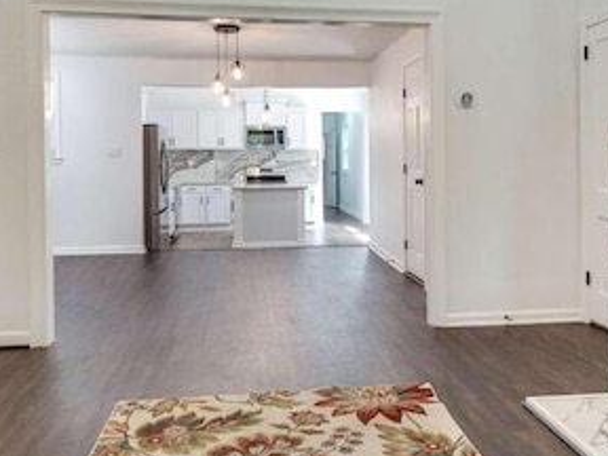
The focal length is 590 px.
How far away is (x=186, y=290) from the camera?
5.08 metres

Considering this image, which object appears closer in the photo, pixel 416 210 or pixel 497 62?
pixel 497 62

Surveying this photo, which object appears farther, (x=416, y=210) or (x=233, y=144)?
(x=233, y=144)

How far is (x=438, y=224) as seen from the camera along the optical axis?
378 centimetres

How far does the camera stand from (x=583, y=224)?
3.81 metres

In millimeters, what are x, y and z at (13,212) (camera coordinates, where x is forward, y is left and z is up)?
(3555, 1697, 113)

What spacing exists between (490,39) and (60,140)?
5423 mm

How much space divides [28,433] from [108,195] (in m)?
5.06

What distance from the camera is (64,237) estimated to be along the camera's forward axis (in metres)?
7.27

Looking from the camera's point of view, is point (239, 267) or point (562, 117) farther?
point (239, 267)

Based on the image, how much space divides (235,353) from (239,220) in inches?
174

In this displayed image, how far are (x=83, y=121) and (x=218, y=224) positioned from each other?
3.16 m

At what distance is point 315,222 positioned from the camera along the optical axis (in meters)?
10.3

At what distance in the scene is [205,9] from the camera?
3461mm

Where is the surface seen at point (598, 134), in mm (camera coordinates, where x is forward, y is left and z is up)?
(3574, -1859, 600)

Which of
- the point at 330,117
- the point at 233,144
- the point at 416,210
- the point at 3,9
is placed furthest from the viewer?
the point at 330,117

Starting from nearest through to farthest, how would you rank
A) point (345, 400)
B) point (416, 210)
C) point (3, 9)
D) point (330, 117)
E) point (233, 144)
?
point (345, 400) < point (3, 9) < point (416, 210) < point (233, 144) < point (330, 117)

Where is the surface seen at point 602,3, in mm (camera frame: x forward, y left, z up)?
(3373, -1828, 1377)

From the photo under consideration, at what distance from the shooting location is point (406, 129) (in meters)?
5.72

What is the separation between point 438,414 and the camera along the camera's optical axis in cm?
257

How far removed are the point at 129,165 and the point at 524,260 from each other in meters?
5.05

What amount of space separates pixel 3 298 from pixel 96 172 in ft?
12.8

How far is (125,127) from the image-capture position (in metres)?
7.23
